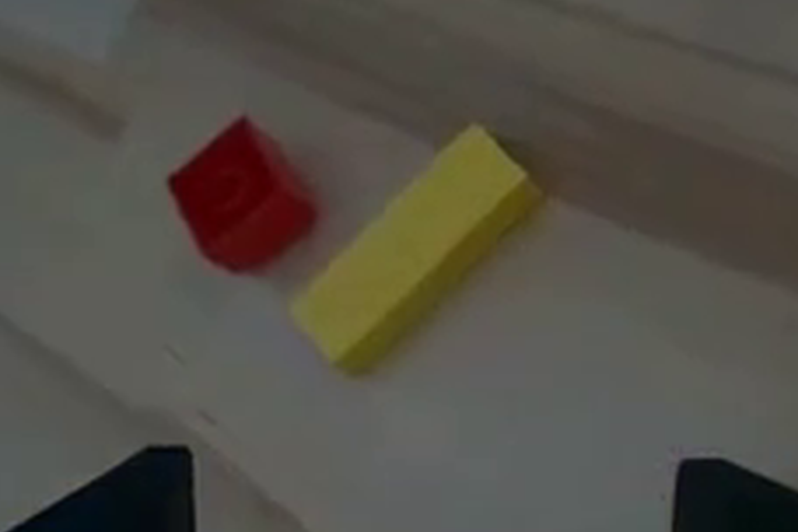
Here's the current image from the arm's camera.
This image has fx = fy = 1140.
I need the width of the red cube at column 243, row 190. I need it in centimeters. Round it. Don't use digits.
Four centimetres.

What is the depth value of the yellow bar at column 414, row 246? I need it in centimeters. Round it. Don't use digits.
Thirty-one centimetres.

